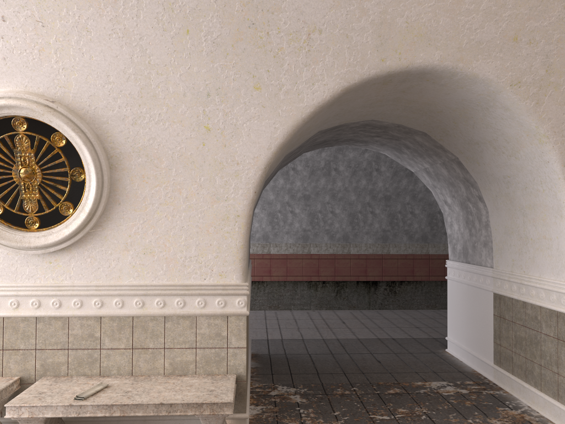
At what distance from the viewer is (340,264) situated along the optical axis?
12.2m

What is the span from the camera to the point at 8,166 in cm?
369

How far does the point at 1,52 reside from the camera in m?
3.35

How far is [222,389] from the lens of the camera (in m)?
3.56

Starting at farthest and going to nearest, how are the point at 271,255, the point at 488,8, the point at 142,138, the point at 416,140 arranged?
the point at 271,255
the point at 416,140
the point at 142,138
the point at 488,8

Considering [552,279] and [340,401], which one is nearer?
[552,279]

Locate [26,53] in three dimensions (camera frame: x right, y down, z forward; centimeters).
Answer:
(-176, -109, 337)

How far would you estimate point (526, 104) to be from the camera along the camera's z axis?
12.2 ft

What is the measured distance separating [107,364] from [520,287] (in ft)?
12.7

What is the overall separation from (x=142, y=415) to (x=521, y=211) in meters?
3.82

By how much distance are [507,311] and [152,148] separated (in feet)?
12.8

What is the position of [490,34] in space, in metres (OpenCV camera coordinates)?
(1.45, -1.24, 3.41)

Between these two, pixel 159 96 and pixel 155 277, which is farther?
pixel 155 277

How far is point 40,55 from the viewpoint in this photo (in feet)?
11.1

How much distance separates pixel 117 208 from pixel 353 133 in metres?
3.35

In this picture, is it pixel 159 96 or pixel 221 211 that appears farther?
pixel 221 211

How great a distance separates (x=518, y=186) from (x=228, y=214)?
9.10 ft

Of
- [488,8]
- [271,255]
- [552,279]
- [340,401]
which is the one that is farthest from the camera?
[271,255]

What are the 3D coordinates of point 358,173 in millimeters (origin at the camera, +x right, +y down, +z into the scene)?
(1826, -929, 11689)

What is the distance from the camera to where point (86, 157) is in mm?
3646

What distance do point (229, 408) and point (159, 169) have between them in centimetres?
182

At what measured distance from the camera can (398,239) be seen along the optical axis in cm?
1230

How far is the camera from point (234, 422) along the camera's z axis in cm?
391
